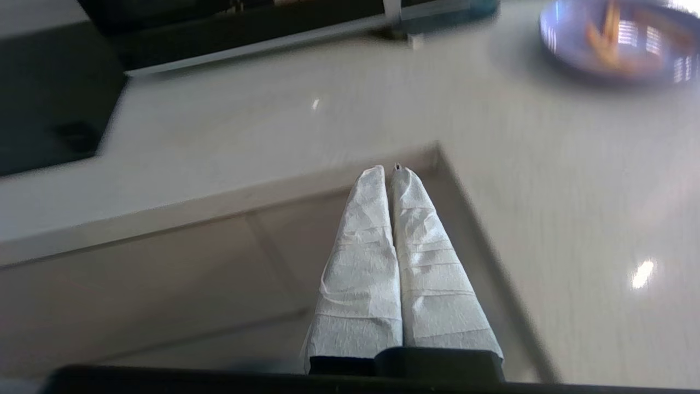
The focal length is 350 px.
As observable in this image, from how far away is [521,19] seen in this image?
0.46 meters

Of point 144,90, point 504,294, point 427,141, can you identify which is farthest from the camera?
point 144,90

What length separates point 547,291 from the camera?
0.25 meters

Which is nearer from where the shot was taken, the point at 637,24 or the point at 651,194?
the point at 651,194

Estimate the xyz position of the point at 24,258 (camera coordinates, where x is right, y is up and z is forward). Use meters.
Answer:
(-0.332, -0.061, 0.352)

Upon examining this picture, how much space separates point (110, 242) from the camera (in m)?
0.36

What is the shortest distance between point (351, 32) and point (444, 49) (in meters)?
0.14

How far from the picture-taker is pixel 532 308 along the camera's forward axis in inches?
9.66

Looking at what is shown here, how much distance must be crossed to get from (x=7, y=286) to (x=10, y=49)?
54.7cm

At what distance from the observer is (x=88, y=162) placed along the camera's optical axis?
0.42m

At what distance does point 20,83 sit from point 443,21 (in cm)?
68.4

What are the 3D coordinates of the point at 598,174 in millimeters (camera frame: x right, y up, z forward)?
(214, 21, 304)

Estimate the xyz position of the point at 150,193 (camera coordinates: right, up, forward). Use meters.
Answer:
(-0.214, 0.005, 0.370)

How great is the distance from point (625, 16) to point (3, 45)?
3.423 feet

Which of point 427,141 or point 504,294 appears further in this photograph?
point 427,141

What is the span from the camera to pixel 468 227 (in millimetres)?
306

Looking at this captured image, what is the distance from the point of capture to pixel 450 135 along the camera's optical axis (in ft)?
1.17

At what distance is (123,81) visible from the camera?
1.733 ft

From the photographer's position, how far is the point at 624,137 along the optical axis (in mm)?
325

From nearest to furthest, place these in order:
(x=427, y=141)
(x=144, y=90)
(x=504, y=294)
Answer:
(x=504, y=294) → (x=427, y=141) → (x=144, y=90)

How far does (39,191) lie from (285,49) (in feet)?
1.16

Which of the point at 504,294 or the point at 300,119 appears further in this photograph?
the point at 300,119

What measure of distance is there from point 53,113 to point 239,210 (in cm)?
37.7
